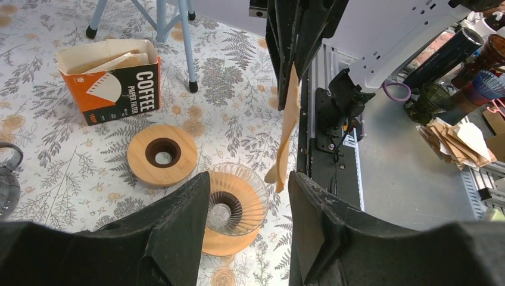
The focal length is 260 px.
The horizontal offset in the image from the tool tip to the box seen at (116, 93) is 23cm to the left.
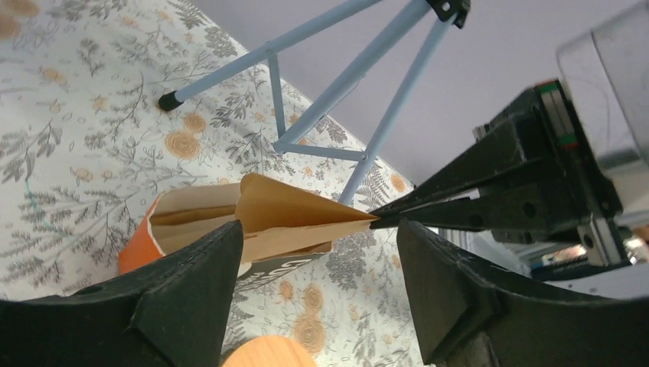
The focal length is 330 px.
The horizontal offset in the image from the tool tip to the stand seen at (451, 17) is 11cm to the right.
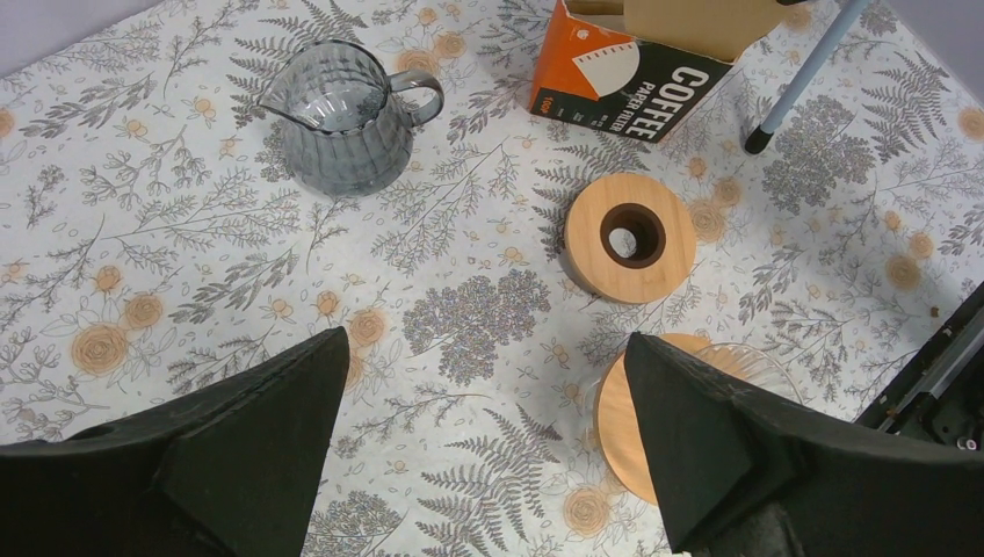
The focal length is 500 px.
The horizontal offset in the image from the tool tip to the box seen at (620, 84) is 11cm to the right.
